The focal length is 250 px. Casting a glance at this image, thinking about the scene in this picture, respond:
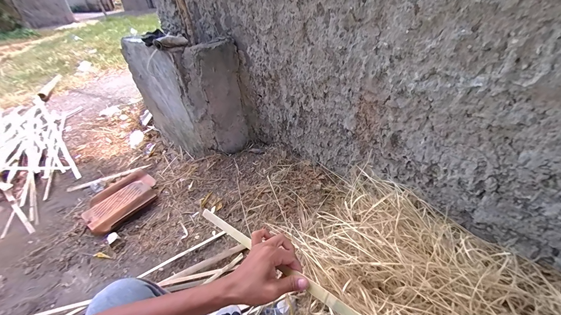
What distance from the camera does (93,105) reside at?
7.049ft

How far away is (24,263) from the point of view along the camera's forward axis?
1.035 m

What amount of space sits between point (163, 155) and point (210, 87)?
0.619 metres

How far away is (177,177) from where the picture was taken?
4.296ft

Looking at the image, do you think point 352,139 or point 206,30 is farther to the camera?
point 206,30

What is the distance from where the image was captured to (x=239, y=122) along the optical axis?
1334mm

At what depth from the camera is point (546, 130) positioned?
60.4 cm

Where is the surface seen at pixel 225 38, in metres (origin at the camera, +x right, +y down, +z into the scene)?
(-0.249, -0.536, 1.124)

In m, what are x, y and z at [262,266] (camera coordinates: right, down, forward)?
(-0.026, 0.162, 0.370)

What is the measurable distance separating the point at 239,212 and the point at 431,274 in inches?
28.84

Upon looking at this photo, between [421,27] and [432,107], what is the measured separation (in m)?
0.224

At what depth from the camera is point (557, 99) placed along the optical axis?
0.563m

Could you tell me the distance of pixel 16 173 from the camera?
1419mm

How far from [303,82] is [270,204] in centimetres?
52.6

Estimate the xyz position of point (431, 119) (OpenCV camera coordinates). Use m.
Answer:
(0.464, -0.117, 0.770)

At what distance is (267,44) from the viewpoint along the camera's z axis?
102.7cm

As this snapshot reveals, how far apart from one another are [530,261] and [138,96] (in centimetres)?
246.3

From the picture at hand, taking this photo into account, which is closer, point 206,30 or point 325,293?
point 325,293

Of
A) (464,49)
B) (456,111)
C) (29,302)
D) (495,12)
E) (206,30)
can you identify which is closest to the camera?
(495,12)

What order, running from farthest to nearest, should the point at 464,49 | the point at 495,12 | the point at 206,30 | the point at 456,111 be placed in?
the point at 206,30, the point at 456,111, the point at 464,49, the point at 495,12

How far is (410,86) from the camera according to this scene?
0.749 m

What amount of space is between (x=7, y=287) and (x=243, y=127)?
3.790 feet

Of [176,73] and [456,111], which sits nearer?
[456,111]
